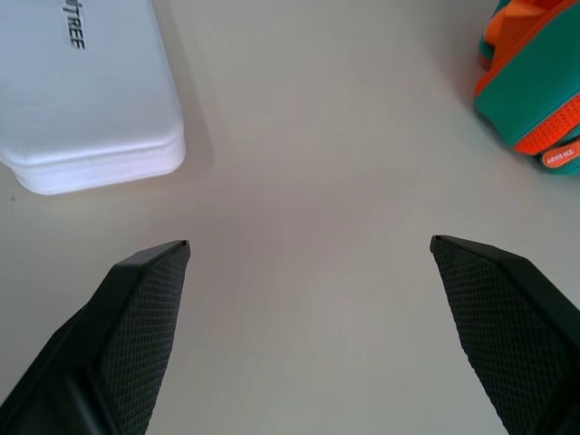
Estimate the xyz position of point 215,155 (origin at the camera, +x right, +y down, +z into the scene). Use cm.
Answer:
(-3.7, -3.3, 19.3)

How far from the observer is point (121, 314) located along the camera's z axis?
0.062 meters

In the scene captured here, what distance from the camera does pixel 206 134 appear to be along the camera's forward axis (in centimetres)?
19.8

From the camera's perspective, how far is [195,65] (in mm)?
217

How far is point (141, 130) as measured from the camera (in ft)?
0.529

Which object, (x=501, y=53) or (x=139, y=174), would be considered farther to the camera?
(x=501, y=53)

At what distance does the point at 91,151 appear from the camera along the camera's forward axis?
0.496 ft

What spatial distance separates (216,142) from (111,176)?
58 mm

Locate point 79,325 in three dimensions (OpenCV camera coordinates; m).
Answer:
(-0.035, 0.019, 0.060)

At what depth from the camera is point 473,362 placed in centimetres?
8.1

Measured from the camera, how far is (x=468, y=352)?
83mm

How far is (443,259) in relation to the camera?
97 mm

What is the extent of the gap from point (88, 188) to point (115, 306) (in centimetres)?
12.3

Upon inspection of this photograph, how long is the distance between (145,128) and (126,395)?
0.419 feet

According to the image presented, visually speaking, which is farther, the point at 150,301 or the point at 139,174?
the point at 139,174

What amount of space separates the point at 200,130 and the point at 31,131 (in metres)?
0.079

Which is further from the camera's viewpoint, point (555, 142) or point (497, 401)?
point (555, 142)

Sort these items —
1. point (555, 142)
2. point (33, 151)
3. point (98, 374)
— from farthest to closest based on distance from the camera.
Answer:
1. point (555, 142)
2. point (33, 151)
3. point (98, 374)

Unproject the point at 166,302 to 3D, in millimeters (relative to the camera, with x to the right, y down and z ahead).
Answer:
(-27, 20, 83)

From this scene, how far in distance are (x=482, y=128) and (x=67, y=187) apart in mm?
282

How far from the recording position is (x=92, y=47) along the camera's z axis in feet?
0.562

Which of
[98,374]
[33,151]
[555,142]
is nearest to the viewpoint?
[98,374]

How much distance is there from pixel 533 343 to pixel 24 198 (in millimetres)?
189
